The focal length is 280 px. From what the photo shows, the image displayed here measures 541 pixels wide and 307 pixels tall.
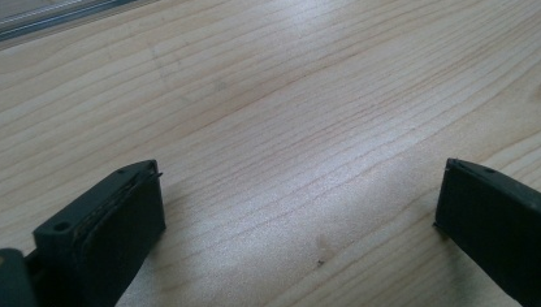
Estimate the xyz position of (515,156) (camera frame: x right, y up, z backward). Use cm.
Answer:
(9.2, -0.1, -10.6)

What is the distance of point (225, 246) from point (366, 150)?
0.204 feet

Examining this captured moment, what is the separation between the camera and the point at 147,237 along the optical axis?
76 millimetres

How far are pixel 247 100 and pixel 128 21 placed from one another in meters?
0.08

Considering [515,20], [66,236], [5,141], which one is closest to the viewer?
[66,236]

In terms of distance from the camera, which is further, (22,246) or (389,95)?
(389,95)

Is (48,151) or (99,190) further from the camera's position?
(48,151)

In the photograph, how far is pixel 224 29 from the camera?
138mm

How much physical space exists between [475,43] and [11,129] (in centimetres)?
20.7

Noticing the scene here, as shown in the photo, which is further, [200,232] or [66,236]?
[200,232]

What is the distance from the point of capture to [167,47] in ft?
0.43

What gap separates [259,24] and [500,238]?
0.13 metres

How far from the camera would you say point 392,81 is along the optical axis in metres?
0.12

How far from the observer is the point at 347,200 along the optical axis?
0.10 meters

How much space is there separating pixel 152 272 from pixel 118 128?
0.192ft

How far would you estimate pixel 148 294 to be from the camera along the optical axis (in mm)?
87

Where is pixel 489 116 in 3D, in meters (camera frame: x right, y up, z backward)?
(0.089, 0.015, -0.114)

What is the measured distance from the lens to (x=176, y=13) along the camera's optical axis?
0.469 feet

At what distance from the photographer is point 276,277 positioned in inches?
3.48

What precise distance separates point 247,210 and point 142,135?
0.171 feet

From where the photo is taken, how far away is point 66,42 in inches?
5.27

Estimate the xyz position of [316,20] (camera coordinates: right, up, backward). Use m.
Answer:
(0.023, 0.066, -0.140)

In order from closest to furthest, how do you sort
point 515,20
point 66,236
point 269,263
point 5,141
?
point 66,236
point 269,263
point 5,141
point 515,20
